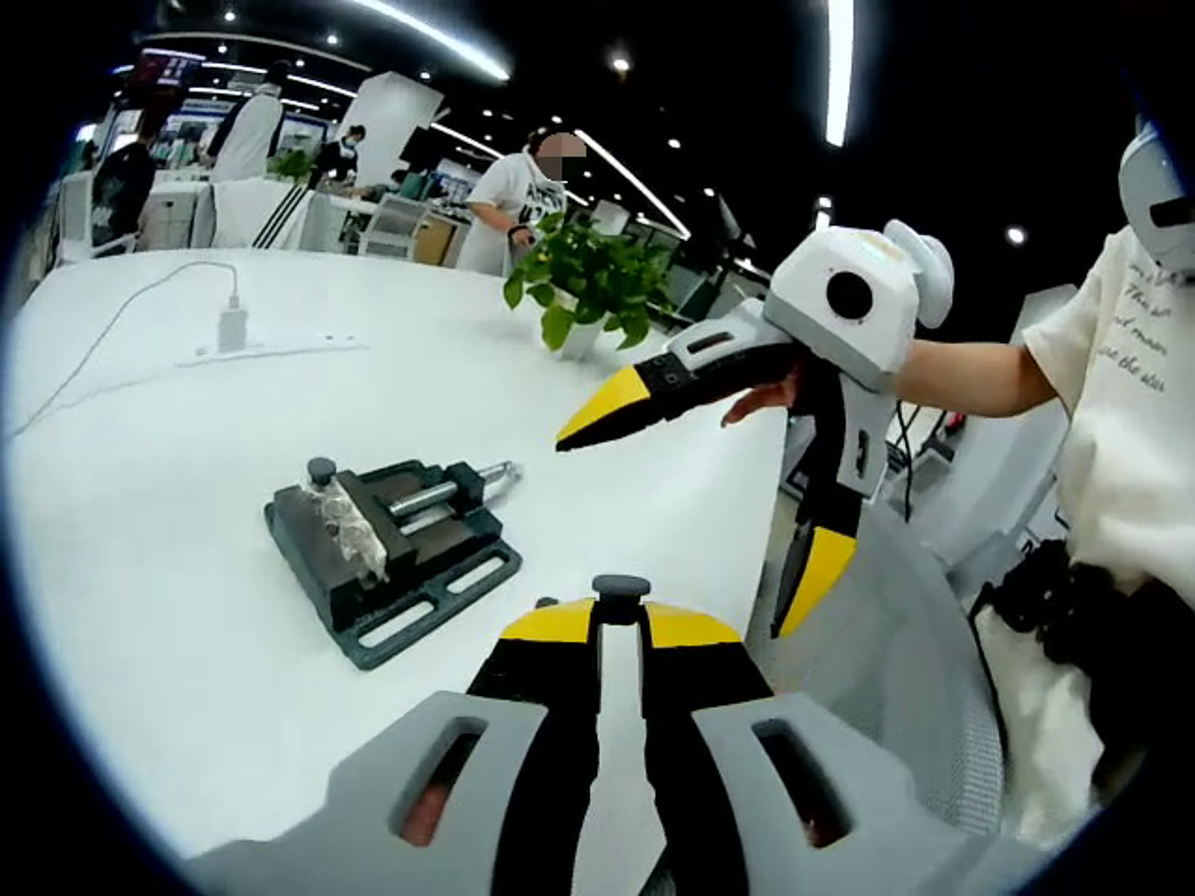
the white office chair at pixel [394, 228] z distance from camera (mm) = 2470
